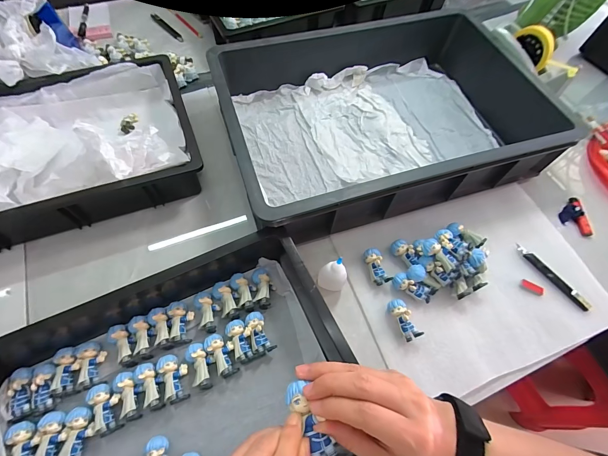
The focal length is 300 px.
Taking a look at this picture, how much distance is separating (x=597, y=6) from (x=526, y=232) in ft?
1.931

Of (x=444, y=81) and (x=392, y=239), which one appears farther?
(x=444, y=81)

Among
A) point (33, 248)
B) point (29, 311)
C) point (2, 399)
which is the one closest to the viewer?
point (2, 399)

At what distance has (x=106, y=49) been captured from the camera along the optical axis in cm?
71.5

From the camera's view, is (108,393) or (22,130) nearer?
(108,393)

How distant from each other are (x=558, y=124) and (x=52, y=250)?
909mm

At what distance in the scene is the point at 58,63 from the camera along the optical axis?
55.0cm

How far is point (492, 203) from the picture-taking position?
59.4 centimetres

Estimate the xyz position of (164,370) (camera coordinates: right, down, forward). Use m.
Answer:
(-0.192, 0.195, 0.400)

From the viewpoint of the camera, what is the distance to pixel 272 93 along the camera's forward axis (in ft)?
2.256

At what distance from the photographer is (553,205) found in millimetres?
600

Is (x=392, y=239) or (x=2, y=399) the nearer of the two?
(x=2, y=399)

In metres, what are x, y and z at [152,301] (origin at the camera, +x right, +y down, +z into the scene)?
(-0.228, 0.111, 0.442)

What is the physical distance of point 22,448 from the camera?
350mm

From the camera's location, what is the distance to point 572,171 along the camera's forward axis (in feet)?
2.237

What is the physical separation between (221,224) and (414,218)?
0.366 m

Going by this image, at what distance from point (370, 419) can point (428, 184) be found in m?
0.402

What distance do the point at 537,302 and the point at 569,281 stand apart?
0.067 meters

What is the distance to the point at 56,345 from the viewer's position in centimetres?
41.5

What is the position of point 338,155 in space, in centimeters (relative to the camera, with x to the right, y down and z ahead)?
(7.0, -14.9, 62.5)

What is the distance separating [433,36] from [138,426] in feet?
3.115

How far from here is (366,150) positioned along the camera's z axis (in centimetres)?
63.5

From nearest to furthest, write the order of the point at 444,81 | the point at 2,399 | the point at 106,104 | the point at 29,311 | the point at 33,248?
the point at 2,399 < the point at 29,311 < the point at 33,248 < the point at 106,104 < the point at 444,81
